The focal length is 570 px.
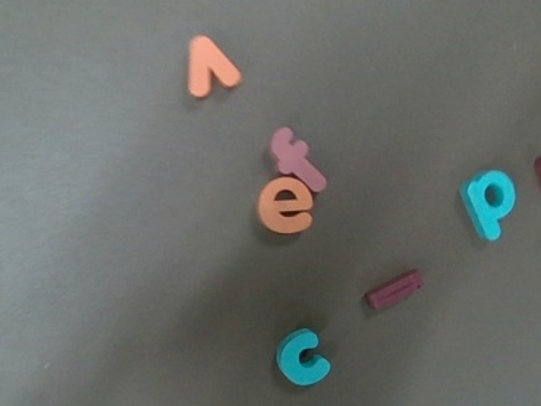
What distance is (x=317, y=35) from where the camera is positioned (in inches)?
10.58

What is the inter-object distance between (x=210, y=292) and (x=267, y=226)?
40 mm

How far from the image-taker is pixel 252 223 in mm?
261

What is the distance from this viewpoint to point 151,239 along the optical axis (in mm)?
249

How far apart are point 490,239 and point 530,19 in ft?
0.374

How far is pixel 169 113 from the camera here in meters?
0.252

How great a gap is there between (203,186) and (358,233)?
0.255 feet

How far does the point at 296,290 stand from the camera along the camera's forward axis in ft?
0.871

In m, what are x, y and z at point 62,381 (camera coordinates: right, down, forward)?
(-0.090, 0.078, 0.239)

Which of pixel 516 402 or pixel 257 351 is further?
pixel 516 402

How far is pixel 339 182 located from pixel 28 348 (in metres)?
0.157

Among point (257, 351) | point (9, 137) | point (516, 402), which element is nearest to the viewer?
point (9, 137)

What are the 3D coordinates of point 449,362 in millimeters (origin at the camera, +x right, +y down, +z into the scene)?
(91, 81, 285)

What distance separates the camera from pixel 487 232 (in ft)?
0.930

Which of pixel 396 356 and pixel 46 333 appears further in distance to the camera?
pixel 396 356

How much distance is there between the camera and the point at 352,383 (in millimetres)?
272

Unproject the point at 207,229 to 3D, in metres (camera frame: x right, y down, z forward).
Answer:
(-0.028, 0.012, 0.256)

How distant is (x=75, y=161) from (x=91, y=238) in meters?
0.033

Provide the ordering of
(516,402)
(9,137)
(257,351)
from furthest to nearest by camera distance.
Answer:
(516,402), (257,351), (9,137)

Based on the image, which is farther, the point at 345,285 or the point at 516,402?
the point at 516,402

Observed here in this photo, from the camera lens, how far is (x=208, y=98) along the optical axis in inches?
10.09

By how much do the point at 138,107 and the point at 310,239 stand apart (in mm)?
98

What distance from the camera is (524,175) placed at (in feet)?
0.971
